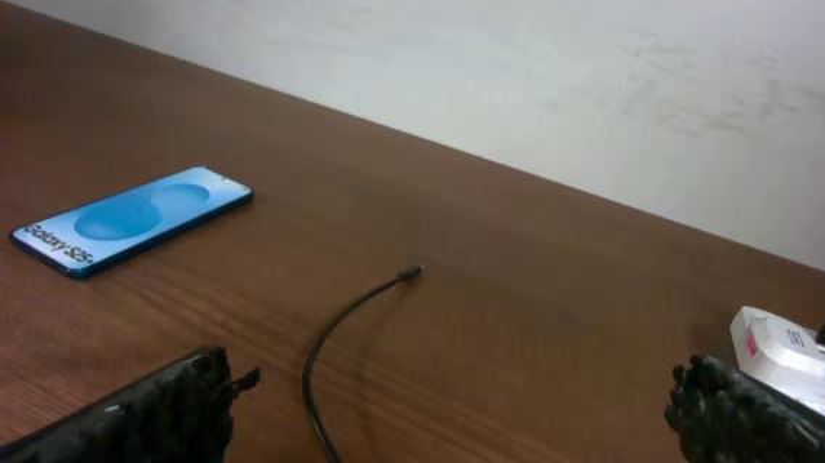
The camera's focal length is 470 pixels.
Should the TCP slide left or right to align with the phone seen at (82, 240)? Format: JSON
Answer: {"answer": "left"}
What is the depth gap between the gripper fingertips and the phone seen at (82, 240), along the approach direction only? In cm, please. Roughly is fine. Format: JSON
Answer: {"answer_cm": 22}
